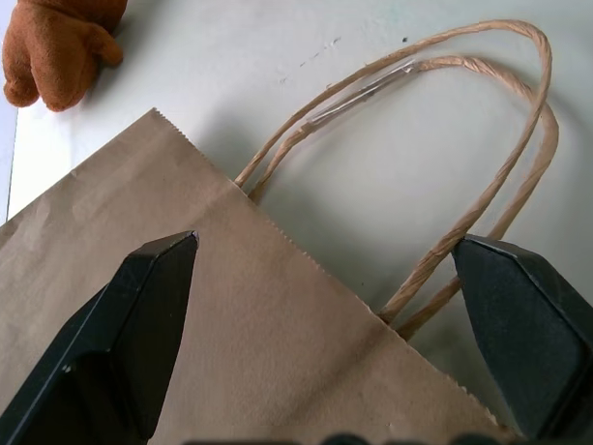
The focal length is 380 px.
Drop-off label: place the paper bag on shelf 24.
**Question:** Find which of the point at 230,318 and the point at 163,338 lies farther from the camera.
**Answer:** the point at 230,318

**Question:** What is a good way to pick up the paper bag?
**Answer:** Lift it by both handles

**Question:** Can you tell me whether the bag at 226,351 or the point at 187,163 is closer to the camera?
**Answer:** the bag at 226,351

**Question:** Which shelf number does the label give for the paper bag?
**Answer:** The label says the paper bag goes on shelf 24.

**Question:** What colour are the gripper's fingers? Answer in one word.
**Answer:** Black

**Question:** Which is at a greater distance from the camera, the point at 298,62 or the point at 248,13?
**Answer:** the point at 248,13

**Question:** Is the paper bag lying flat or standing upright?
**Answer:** Lying flat

